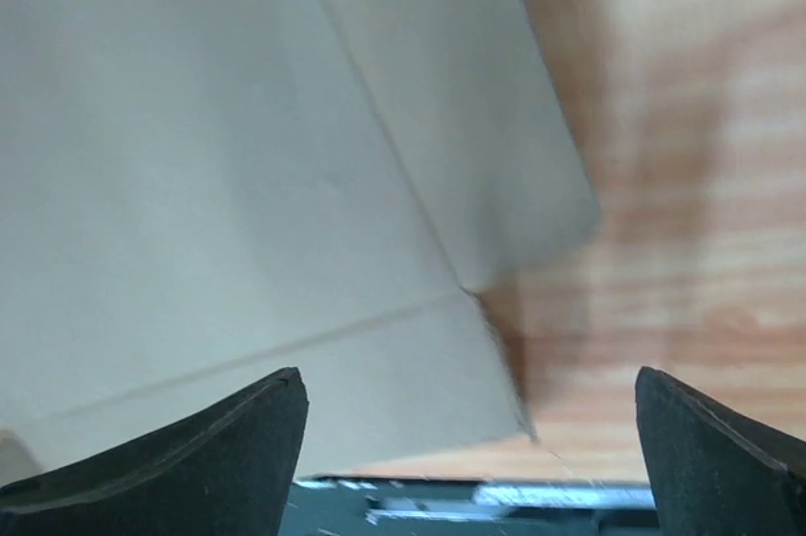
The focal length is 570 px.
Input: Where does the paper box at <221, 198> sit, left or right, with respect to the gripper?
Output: Left.
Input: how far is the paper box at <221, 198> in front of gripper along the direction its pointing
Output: 3.0 in.
